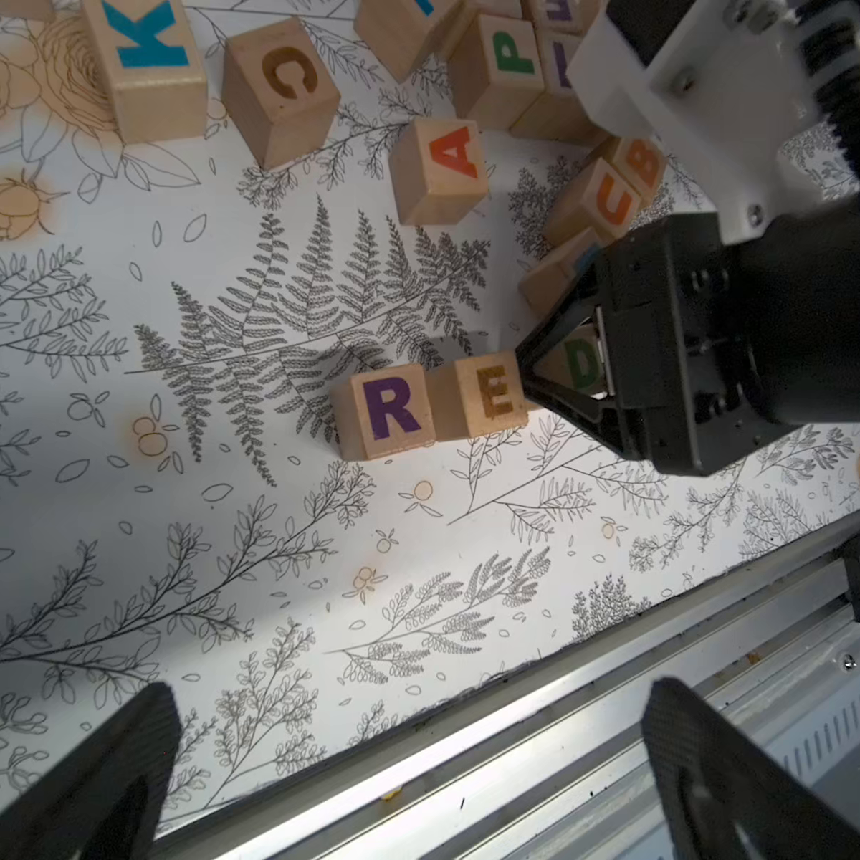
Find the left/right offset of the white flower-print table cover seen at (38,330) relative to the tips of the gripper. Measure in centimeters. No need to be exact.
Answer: Left 12 centimeters.
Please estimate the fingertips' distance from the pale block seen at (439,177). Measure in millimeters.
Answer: 173 millimeters.
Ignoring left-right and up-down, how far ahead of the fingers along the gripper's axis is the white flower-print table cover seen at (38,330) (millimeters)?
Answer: 93 millimeters.
